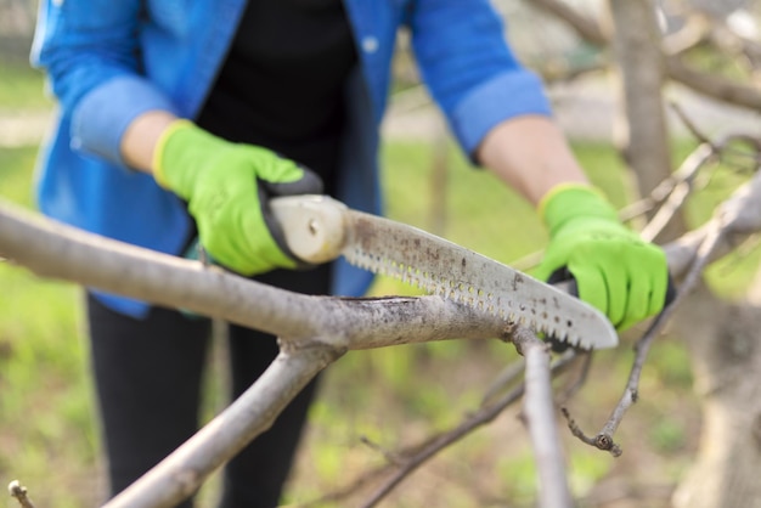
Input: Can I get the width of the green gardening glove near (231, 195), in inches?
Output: Something like 3.4 in.
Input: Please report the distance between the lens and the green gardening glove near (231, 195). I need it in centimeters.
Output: 104.9 cm, roughly.
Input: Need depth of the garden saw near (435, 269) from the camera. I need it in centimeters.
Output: The garden saw near (435, 269) sits about 85.6 cm away.
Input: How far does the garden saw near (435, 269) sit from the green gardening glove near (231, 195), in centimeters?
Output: 25.5 cm
